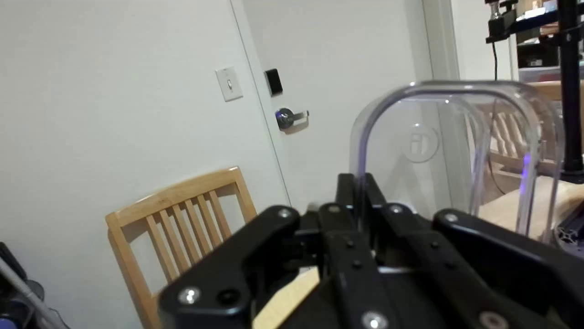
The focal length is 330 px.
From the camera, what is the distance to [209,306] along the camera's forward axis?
0.08 meters

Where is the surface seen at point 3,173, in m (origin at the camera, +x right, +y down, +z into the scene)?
(-0.879, 0.025, 1.013)

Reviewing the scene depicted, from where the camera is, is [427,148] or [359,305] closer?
[359,305]

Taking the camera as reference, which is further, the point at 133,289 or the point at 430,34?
the point at 430,34

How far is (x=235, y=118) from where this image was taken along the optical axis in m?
1.26

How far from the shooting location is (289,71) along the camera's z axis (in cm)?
142.2

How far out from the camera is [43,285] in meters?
1.10

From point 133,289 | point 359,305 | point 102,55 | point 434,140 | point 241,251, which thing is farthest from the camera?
point 133,289

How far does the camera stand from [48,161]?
105.3 cm

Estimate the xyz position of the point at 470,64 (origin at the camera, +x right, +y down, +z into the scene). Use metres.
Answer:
(0.831, -0.478, 1.580)

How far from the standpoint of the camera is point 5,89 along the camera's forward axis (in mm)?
984

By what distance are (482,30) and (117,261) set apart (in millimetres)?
1834

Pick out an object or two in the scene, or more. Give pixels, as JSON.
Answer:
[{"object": "clear plastic container", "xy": [456, 87]}]

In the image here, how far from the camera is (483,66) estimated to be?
161.3 cm

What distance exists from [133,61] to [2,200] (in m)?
0.58

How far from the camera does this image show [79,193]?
1.10 metres

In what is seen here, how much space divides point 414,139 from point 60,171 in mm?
1199

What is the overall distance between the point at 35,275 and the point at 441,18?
75.06 inches
